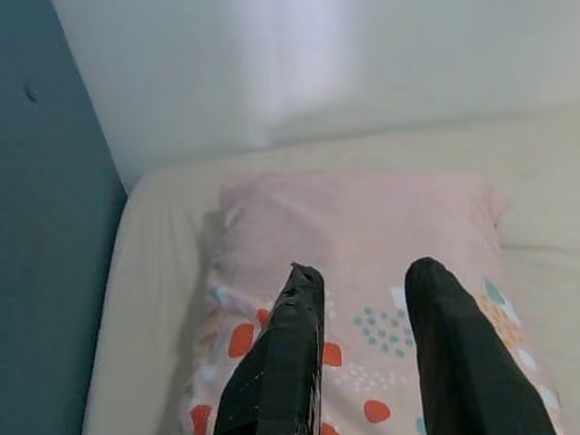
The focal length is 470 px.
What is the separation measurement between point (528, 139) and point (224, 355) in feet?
2.592

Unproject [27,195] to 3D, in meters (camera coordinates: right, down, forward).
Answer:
(-0.299, -0.025, 0.559)

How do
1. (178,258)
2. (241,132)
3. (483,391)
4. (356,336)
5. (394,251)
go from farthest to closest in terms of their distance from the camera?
1. (241,132)
2. (178,258)
3. (394,251)
4. (356,336)
5. (483,391)

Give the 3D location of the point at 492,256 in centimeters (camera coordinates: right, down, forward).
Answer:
(22.1, 4.3, 50.4)

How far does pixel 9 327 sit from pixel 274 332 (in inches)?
18.81

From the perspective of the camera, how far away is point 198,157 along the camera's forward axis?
3.244ft

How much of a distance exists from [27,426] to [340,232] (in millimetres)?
364

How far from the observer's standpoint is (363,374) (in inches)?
14.26

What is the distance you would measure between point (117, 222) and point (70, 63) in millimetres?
274

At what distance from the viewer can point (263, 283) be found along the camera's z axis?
1.532ft

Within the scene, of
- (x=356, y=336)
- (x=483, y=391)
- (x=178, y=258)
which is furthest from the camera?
(x=178, y=258)

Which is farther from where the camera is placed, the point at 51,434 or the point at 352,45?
the point at 352,45

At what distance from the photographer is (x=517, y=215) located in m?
0.773

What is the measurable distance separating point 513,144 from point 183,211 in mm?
645

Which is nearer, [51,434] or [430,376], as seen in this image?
[430,376]

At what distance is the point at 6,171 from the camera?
0.525 m

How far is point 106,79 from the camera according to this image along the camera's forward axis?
881 millimetres

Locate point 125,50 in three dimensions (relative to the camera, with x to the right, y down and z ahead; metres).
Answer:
(-0.287, -0.293, 0.861)

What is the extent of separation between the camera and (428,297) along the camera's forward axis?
8.9 cm

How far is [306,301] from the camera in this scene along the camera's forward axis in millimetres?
92

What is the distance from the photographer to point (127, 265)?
0.766 meters

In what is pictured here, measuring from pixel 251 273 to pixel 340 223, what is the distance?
121 mm
